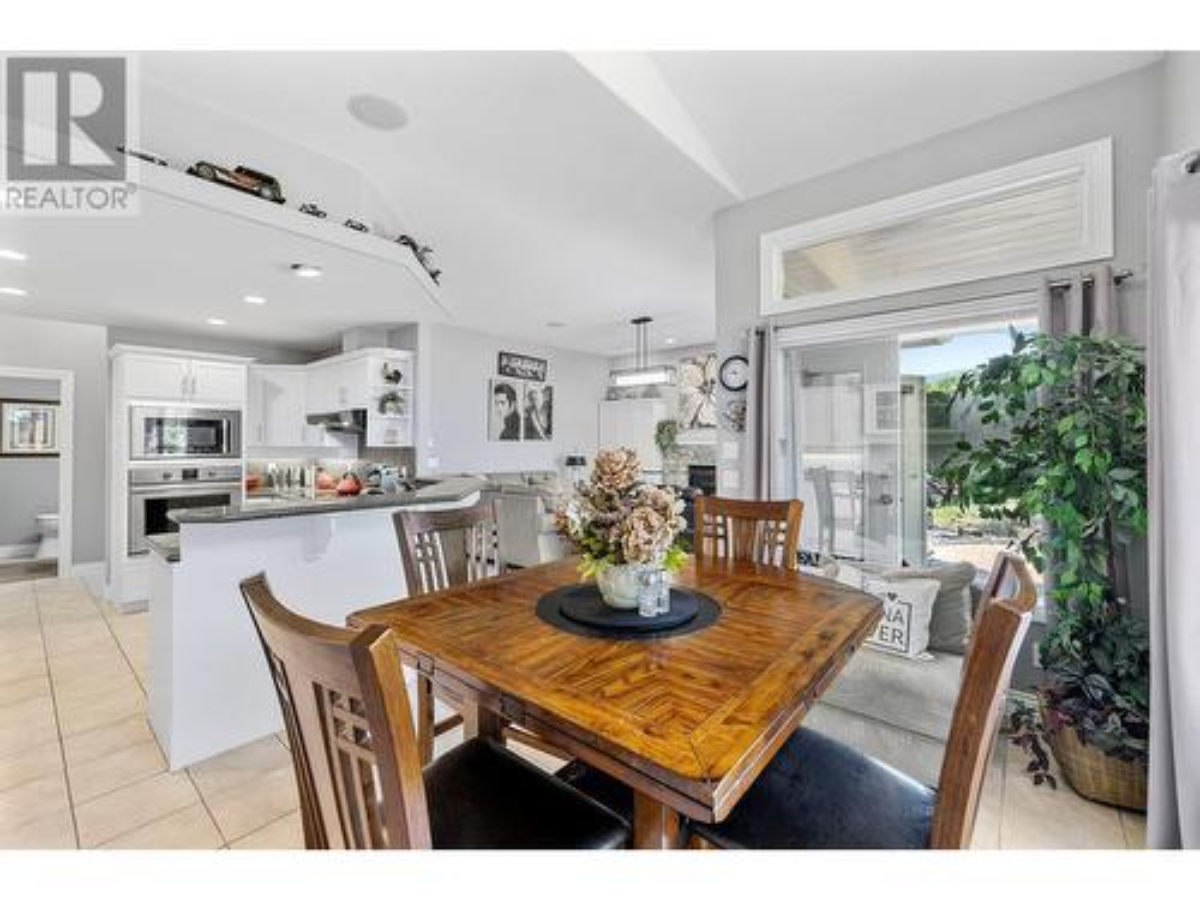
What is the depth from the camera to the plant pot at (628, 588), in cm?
146.0
